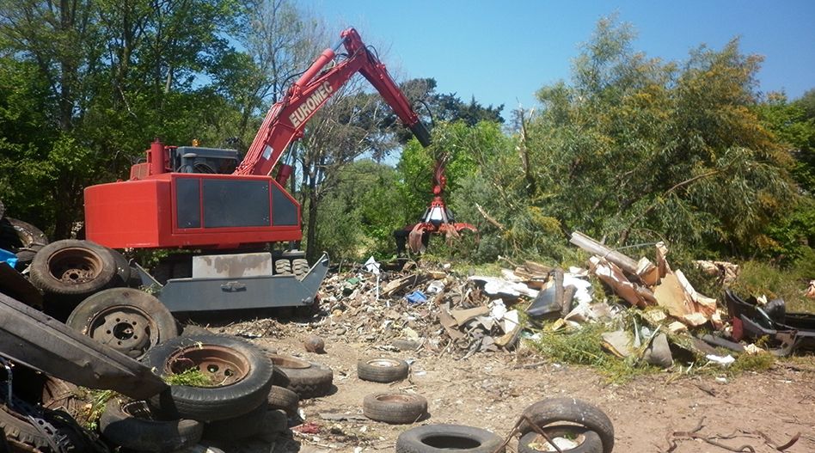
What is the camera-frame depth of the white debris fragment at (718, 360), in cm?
859.4
